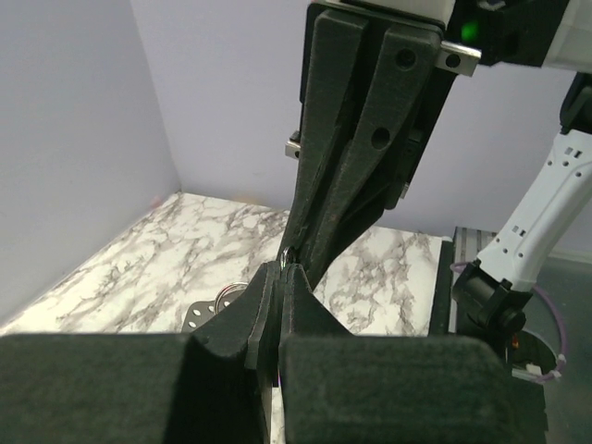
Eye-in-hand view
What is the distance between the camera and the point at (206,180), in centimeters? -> Looking through the camera, the point at (206,180) is about 100.1 cm away.
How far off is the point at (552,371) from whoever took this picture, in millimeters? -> The point at (552,371) is at a depth of 509 mm.
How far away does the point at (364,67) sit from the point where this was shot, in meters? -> In this image, the depth of the point at (364,67) is roughly 0.148 m.
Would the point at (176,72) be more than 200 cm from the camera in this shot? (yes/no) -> no
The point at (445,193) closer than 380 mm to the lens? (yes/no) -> no
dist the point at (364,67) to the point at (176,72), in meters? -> Straight-line distance, the point at (364,67) to the point at (176,72): 0.817 m.
